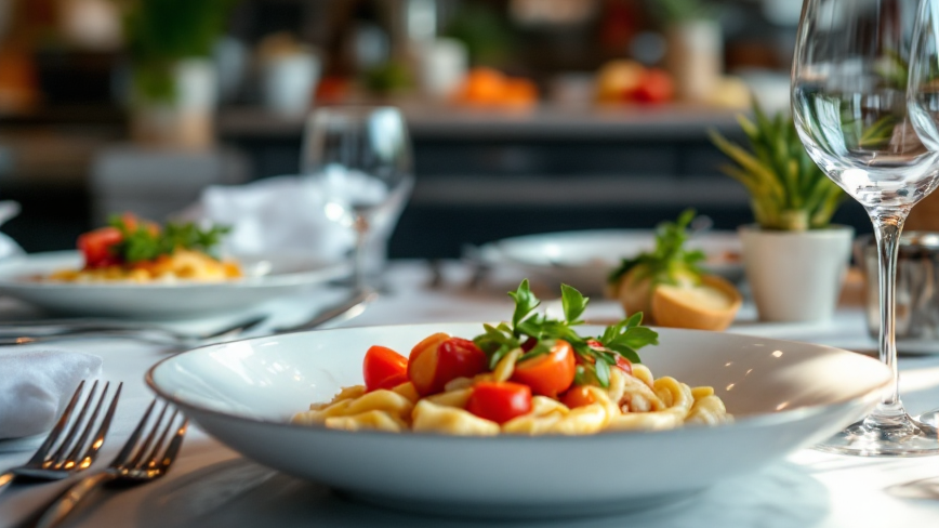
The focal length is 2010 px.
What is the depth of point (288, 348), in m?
0.915
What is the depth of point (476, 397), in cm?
78.2
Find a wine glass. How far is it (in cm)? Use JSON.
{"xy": [887, 106], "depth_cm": 87.9}
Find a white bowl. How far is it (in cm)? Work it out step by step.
Pixel: (519, 465)
Endpoints: (151, 386), (857, 418)
Span in the image = √((857 - 151)² + (418 - 386)²) = 707 px
Actual span ≈ 26.1 cm
Distance from the camera = focal length · actual span / span in the image = 2010 · 26.1 / 707 = 74.2 cm
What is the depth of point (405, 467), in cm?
71.6
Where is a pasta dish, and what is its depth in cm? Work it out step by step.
Pixel: (521, 384)
Endpoints: (292, 419), (711, 387)
Span in the image = √((711 - 292)² + (419 - 387)²) = 420 px
Actual span ≈ 16.9 cm
Distance from the camera = focal length · actual span / span in the image = 2010 · 16.9 / 420 = 80.9 cm
